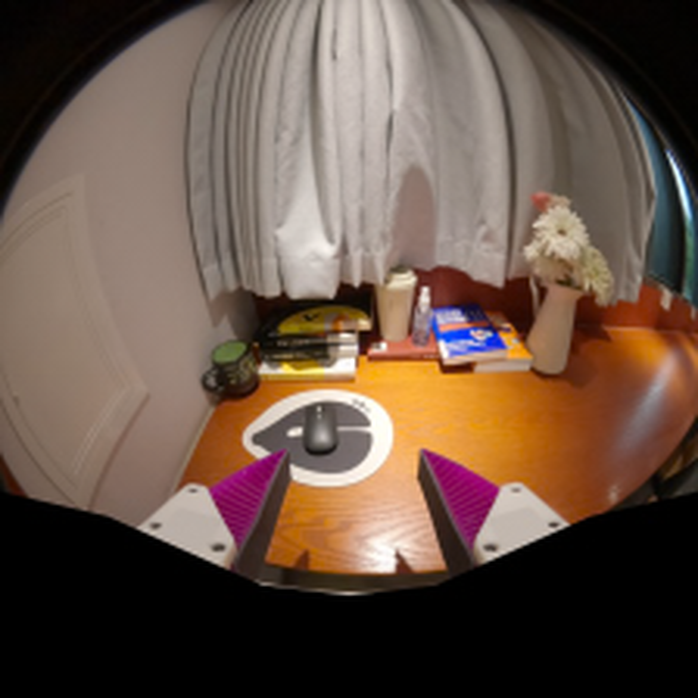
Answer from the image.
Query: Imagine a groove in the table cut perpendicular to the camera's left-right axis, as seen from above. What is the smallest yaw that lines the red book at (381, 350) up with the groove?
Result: Around 82°
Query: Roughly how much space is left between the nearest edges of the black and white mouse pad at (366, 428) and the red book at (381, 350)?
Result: Around 110 mm
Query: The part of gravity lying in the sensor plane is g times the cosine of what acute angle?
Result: Around 35°
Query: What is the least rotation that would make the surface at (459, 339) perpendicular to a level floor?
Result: Around 83°
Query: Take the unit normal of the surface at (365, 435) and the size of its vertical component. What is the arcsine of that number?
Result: Around 89°
